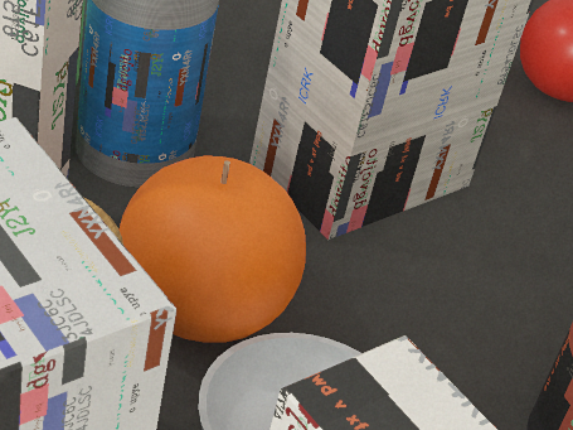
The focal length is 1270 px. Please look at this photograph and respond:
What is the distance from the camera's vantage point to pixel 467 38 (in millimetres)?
576

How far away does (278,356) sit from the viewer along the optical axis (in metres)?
0.527

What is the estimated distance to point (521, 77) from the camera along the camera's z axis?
0.750 m

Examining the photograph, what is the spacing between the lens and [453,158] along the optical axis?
2.080 ft

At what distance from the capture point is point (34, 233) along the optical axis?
253 millimetres

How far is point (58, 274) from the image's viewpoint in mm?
245

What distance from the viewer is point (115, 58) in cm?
57.0

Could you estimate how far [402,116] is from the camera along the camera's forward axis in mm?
582
